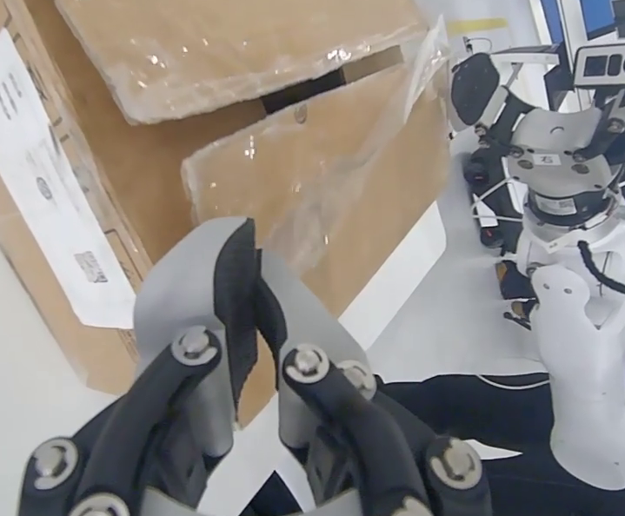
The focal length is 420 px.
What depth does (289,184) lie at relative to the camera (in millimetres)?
166

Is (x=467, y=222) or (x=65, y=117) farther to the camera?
(x=467, y=222)

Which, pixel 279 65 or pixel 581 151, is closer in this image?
pixel 279 65

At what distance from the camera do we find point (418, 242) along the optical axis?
2.439 feet

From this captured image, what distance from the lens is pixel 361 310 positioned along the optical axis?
0.580 meters

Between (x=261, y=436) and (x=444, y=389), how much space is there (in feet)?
2.843

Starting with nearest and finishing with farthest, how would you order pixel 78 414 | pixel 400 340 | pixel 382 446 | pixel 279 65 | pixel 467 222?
pixel 382 446, pixel 279 65, pixel 78 414, pixel 400 340, pixel 467 222

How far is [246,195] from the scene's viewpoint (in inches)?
5.77

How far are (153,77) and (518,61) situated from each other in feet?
8.518

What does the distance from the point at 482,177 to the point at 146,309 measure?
9.833 ft

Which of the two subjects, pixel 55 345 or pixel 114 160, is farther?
pixel 55 345

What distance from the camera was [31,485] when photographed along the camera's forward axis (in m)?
0.061

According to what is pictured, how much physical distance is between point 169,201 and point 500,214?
2.936 meters

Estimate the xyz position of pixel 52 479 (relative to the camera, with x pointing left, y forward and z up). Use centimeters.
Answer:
(4.3, 6.3, -3.7)

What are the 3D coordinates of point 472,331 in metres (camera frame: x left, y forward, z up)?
(-0.895, 2.505, -0.415)

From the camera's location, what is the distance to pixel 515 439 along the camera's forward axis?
3.243 feet

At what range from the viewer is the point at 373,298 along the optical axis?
606 millimetres

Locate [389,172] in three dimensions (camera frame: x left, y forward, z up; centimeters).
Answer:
(-5.0, 28.3, 5.6)

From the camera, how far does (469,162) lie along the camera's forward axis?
286.8cm

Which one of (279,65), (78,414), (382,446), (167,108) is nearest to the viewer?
(382,446)

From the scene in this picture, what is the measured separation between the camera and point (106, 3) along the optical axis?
5.12 inches

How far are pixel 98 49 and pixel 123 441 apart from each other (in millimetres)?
119

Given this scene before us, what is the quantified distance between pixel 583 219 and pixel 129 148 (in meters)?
0.388
